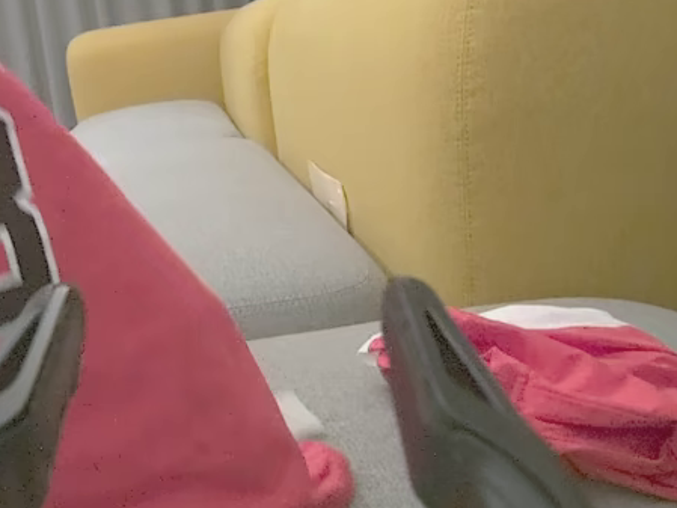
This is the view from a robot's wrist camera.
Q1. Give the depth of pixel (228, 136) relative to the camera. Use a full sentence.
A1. Measured from the camera, pixel (228, 136) is 187.9cm away.

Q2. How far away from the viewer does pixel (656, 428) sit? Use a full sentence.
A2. In this image, the depth of pixel (656, 428) is roughly 35.1cm.

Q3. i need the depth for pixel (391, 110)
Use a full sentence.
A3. The distance from the camera to pixel (391, 110) is 81.1cm.

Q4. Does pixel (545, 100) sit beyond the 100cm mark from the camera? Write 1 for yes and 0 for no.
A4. 0

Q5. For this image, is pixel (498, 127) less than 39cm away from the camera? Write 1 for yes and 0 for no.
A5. 0

